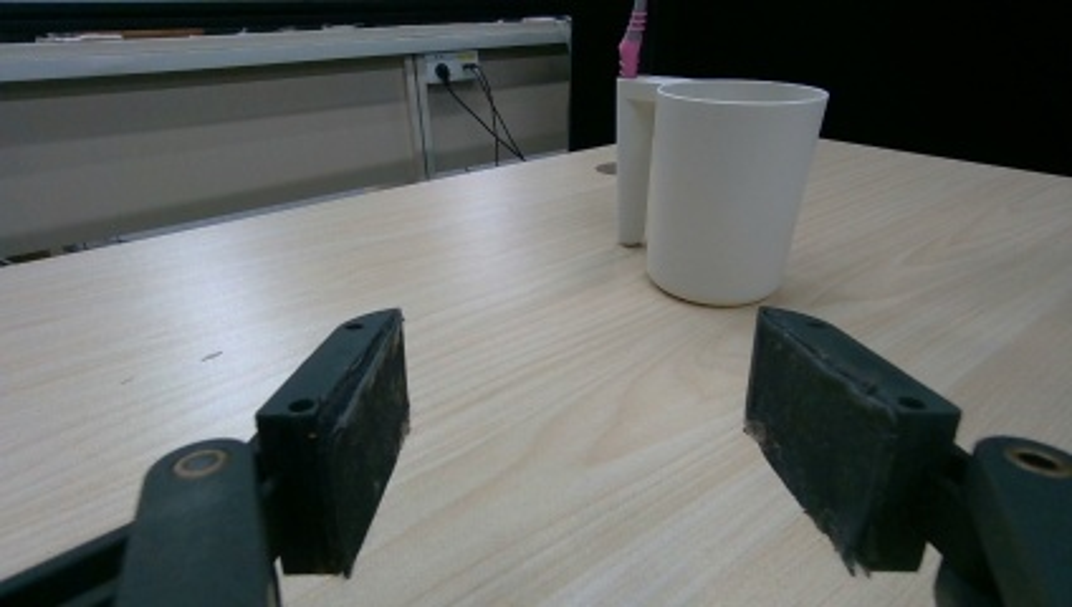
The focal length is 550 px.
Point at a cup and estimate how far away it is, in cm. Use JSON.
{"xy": [734, 132], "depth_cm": 22.9}
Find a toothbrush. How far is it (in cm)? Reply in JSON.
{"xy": [635, 31], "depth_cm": 29.2}
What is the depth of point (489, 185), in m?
0.479
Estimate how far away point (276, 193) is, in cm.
157.0
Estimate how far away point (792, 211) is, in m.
0.258
